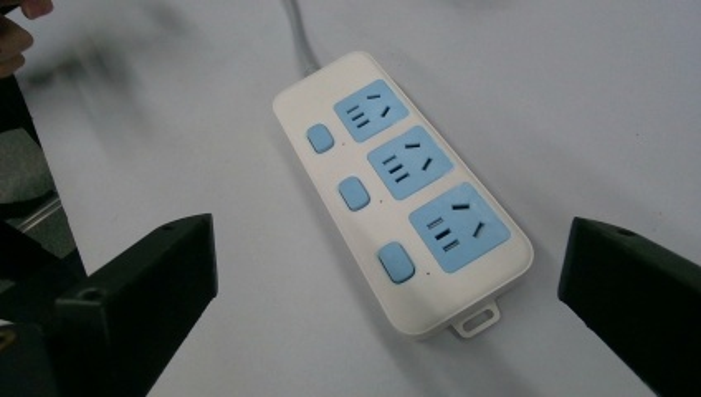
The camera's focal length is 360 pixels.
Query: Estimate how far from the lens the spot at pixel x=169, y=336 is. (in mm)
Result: 72 mm
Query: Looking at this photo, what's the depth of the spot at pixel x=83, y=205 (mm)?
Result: 266 mm
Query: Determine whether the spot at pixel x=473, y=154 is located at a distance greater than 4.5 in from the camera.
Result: yep
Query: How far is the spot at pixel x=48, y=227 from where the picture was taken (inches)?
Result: 46.4 in
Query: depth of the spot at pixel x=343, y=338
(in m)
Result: 0.183 m
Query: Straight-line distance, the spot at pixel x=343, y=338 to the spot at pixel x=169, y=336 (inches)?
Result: 4.8 in
